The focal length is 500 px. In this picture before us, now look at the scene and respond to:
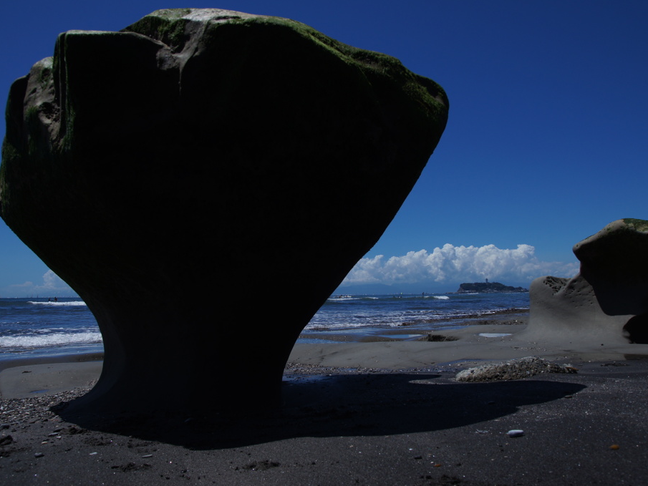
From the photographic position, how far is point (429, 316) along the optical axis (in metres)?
29.7

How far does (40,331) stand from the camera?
19324 mm

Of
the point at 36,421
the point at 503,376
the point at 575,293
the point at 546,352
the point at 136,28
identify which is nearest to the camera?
the point at 136,28

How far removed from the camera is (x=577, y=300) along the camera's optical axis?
1150cm

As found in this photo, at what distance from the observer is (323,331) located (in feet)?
66.7

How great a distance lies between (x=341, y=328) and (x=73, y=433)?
18.2m

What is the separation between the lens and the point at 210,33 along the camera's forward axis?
368 centimetres

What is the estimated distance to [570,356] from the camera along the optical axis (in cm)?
882

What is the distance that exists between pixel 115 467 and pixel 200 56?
9.64 feet

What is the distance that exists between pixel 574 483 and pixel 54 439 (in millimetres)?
3800

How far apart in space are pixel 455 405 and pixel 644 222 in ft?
26.1

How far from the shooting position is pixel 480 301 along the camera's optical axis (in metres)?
53.5

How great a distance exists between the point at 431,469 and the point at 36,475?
2.53 meters

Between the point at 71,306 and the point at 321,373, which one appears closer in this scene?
the point at 321,373

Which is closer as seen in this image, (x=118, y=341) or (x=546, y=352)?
(x=118, y=341)

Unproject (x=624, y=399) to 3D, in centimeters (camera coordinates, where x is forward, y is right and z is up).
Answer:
(445, 275, -143)

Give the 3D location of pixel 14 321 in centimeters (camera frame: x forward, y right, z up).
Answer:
(2376, -1449, -370)

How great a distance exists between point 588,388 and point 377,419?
2.46 metres

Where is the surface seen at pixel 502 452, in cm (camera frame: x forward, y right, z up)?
(317, 115, -136)

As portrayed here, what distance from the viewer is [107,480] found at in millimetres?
3134

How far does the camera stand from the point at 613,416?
3843mm

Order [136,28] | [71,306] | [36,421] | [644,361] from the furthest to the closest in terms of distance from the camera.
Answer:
[71,306] → [644,361] → [36,421] → [136,28]

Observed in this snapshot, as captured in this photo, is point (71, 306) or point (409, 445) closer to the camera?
point (409, 445)
